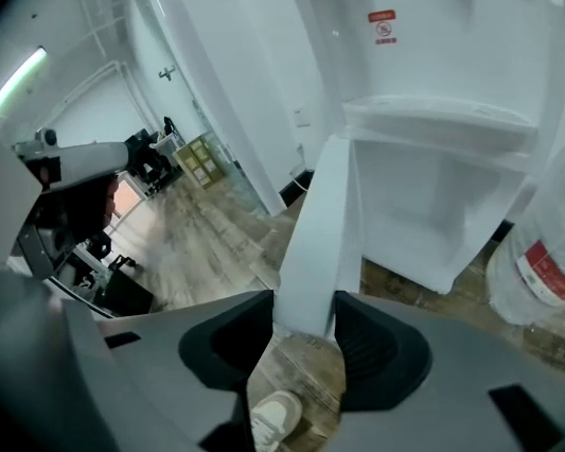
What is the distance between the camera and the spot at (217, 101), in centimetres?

About 45.7 centimetres from the camera.

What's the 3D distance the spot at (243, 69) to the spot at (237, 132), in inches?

I'd say 9.6 inches.

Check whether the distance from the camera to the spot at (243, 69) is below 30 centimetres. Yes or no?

no

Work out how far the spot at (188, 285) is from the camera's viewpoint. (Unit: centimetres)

Somewhere near 78.1 centimetres.

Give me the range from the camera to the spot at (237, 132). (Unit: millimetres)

Close to 547 millimetres.

